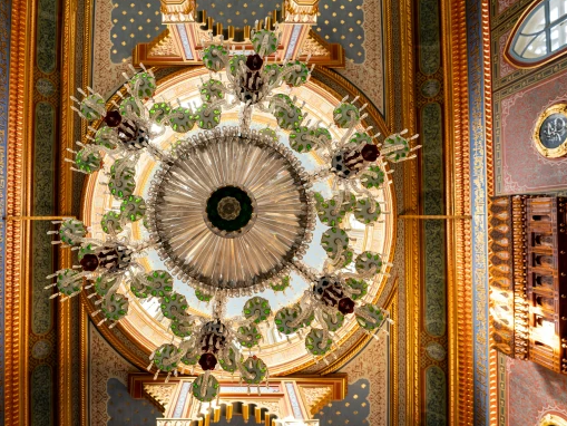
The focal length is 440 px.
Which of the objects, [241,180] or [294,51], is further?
[294,51]

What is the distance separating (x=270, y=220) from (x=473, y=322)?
16.6ft

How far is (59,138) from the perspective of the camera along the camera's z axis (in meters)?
7.53

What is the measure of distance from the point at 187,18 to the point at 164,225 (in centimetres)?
332

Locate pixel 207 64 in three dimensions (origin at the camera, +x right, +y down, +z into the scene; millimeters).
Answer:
(-780, -1510, 4416)

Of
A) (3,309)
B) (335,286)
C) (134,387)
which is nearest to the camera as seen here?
(335,286)

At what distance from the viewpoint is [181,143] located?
4.50 m

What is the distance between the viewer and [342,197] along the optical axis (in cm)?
463

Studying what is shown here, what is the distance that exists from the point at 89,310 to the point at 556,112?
26.6 ft

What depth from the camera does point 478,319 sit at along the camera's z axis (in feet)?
25.6

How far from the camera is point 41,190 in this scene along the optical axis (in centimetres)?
739

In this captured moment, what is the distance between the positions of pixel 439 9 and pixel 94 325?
334 inches

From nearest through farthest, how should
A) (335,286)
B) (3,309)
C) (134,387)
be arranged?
1. (335,286)
2. (3,309)
3. (134,387)

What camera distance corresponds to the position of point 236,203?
14.7ft

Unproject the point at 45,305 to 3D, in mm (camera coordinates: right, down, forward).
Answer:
(-4328, 1670, 7559)

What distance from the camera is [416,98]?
8.27 metres

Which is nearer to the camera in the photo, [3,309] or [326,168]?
[326,168]

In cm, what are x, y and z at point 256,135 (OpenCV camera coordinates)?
(-29, -80, 455)

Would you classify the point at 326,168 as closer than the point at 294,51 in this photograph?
Yes

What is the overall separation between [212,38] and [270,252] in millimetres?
4605

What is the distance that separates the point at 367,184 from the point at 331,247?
757mm

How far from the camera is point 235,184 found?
179 inches

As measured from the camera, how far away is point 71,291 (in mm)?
4402
